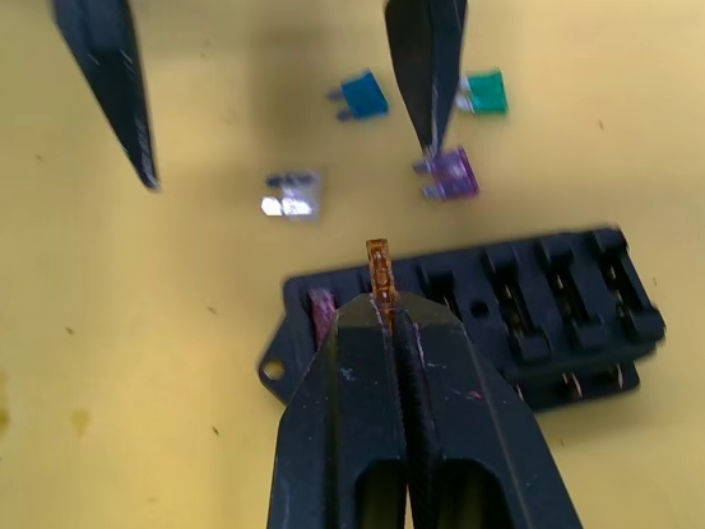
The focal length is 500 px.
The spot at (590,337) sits 12.9 cm from the camera.
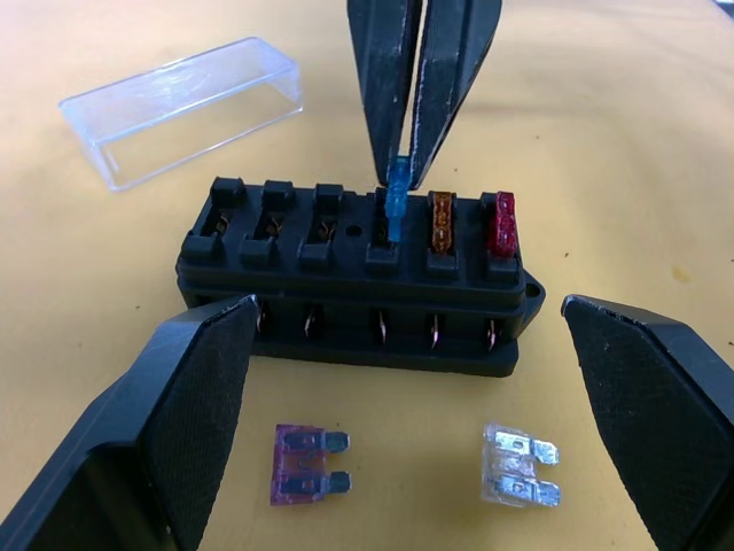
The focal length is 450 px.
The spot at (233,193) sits 13.9 cm from the camera.
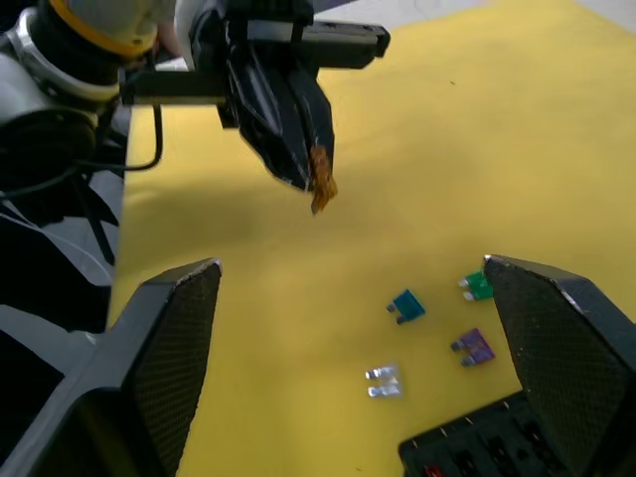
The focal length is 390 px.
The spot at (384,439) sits 20.5 cm from the camera.
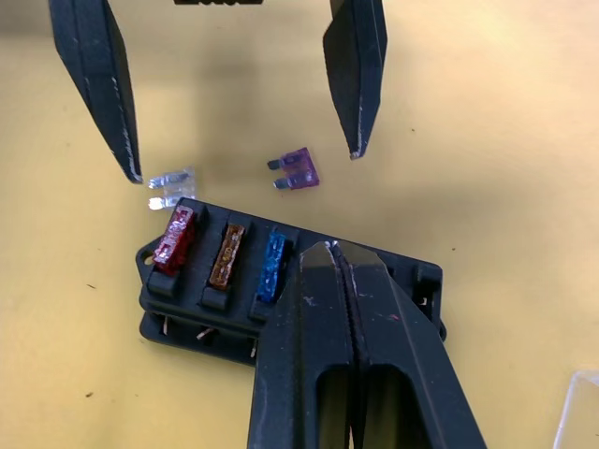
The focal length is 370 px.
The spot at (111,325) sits 12.5 cm from the camera.
